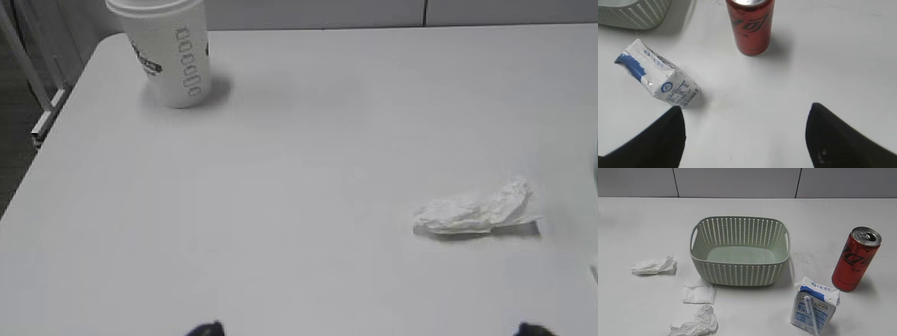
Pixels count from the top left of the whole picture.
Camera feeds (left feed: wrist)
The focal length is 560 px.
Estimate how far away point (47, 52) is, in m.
1.168
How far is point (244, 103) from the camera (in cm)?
58.2
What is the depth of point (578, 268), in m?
0.442
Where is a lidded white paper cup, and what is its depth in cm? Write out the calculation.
Pixel: (162, 30)
Endpoints: (134, 51), (204, 11)
Size in pixels = sqrt((204 - 134)**2 + (51 - 11)**2) = 81 px
Actual size ~ 7.5 cm
Distance from the camera = focal length * actual size / size in pixels = 560 * 7.5 / 81 = 51.9 cm
